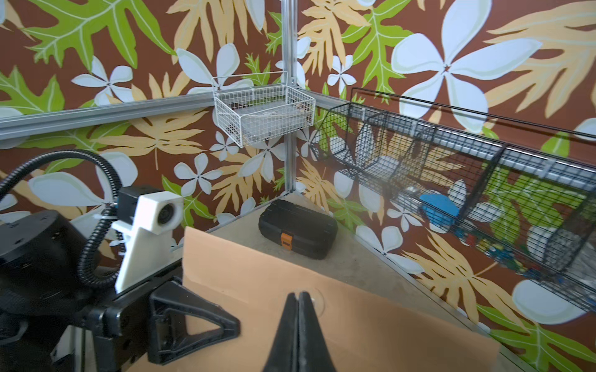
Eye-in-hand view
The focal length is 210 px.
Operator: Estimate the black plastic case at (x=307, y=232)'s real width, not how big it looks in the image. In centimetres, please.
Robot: Approx. 14.7 cm.
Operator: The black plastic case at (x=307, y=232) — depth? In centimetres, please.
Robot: Approx. 65.2 cm.
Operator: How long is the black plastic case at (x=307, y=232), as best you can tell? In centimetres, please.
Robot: Approx. 25.0 cm.
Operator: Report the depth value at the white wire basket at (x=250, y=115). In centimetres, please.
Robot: Approx. 55.7 cm.
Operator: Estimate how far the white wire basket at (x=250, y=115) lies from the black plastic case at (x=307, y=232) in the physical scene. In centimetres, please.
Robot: Approx. 35.9 cm.
